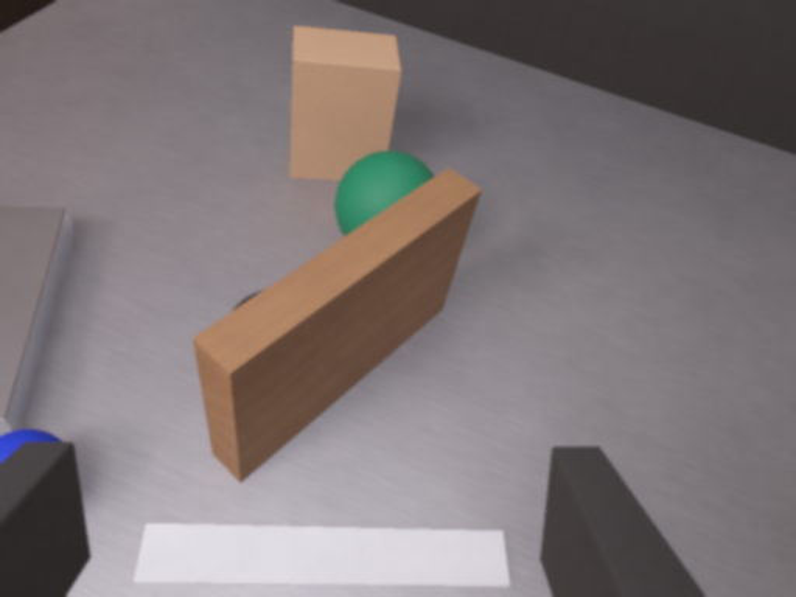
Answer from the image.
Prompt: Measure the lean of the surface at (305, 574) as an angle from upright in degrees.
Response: 89 deg.

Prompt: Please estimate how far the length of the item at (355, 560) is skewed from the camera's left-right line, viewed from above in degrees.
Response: 2 deg.

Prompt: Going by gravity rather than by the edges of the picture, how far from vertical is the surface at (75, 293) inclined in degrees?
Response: 90 deg.

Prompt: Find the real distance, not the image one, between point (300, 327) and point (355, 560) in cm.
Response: 11.3 cm.

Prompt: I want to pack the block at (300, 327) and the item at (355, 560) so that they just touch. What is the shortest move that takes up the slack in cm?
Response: 2.1 cm.

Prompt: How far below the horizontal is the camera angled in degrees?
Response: 50 deg.

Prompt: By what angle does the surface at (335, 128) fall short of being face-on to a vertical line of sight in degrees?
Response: 90 deg.

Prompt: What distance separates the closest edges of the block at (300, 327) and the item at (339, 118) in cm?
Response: 9.9 cm.

